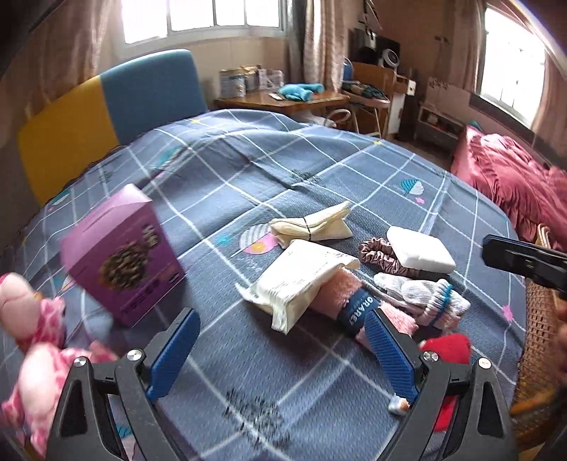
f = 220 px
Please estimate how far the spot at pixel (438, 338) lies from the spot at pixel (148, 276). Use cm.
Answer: 28.1 centimetres.
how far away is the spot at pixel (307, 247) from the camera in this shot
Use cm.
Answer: 22.2 centimetres.
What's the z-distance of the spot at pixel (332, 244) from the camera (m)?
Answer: 0.280 metres.
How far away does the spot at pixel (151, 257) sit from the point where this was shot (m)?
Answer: 0.186 metres.
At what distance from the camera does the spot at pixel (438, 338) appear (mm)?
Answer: 139 millimetres.
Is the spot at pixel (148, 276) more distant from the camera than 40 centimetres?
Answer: No.
